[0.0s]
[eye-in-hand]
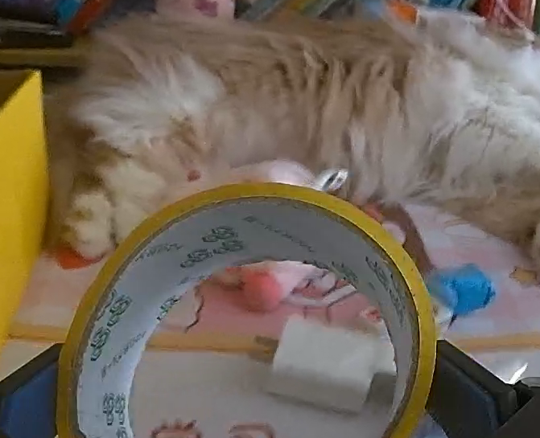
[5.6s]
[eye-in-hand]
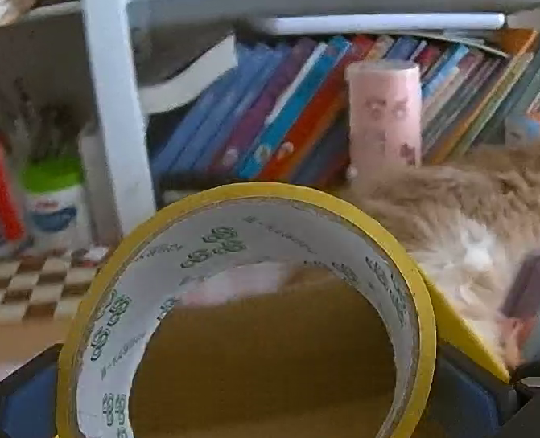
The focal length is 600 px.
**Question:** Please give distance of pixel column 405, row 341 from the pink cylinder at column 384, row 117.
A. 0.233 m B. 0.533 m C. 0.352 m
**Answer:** B

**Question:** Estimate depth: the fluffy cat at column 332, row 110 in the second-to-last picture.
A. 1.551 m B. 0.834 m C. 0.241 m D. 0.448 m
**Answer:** D

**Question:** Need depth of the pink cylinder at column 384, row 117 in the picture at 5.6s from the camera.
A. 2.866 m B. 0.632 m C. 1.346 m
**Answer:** B

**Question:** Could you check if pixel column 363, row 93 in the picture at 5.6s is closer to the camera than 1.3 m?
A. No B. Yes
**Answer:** B

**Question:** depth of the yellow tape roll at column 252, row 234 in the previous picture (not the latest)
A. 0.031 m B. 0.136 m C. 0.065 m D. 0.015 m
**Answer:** B

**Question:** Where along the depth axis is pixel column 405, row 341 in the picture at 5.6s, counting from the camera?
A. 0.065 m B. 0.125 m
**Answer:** B

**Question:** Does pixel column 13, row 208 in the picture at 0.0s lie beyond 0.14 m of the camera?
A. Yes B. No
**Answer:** A

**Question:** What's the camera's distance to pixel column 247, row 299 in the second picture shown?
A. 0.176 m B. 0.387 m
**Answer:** B

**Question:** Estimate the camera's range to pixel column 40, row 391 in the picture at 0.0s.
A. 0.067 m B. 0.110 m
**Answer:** B

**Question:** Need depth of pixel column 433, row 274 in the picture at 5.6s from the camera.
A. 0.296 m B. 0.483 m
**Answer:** B

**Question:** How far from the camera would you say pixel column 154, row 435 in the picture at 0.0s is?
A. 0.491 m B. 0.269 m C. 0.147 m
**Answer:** B

